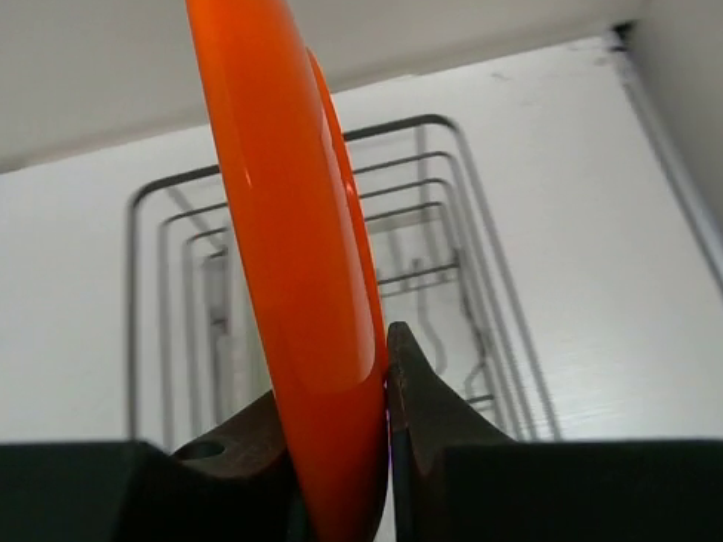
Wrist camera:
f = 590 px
less depth (the surface at (190, 102) vs the surface at (347, 456)) - the surface at (347, 456)
the surface at (177, 42) distance to camera - 51.8 cm
the surface at (695, 49) camera range - 49.5 cm
line length the surface at (695, 49) to the surface at (630, 147) - 10.2 cm
the surface at (443, 367) depth - 45.9 cm
the surface at (630, 147) camera depth - 50.9 cm
